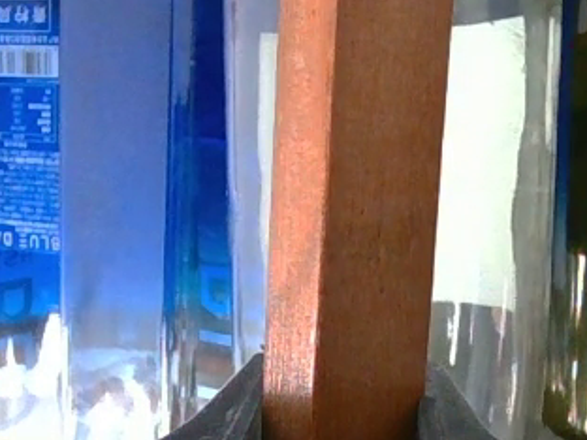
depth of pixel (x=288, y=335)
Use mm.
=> 112 mm
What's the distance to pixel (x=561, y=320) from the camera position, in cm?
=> 26.8 cm
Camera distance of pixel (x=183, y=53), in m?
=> 0.238 m
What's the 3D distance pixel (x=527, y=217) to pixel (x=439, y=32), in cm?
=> 11.1 cm
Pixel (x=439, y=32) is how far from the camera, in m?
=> 0.115 m
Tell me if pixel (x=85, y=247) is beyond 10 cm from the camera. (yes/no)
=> yes
